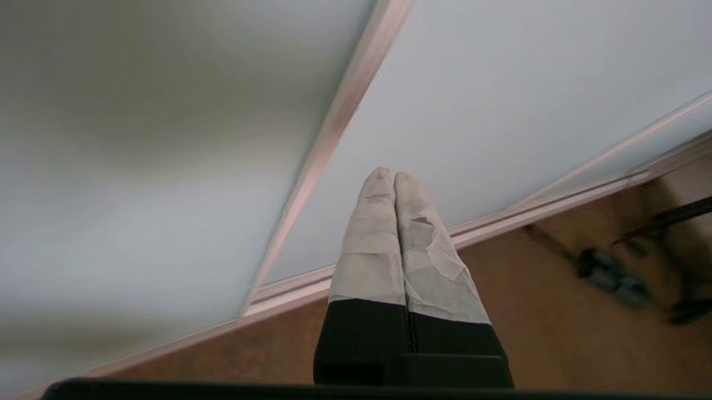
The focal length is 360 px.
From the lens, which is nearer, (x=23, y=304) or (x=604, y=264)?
(x=23, y=304)

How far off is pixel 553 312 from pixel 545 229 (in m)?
0.246

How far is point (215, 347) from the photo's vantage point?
715 millimetres

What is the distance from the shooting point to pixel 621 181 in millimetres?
1204

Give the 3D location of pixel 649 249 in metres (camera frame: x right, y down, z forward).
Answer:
(0.984, 0.160, 1.193)

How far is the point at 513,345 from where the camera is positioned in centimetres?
94.2

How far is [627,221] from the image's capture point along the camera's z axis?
1221 mm

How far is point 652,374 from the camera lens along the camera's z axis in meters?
1.016

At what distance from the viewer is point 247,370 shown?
28.16 inches

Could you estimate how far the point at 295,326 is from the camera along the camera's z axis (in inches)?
30.78

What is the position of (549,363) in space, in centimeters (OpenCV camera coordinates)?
(51.5, 43.4, 95.2)

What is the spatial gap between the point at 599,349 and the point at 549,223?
0.377 m

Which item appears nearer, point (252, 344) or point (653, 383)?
point (252, 344)

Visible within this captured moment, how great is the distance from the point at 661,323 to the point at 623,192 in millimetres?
447

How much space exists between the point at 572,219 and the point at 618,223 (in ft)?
0.658

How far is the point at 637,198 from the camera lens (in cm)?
129.1
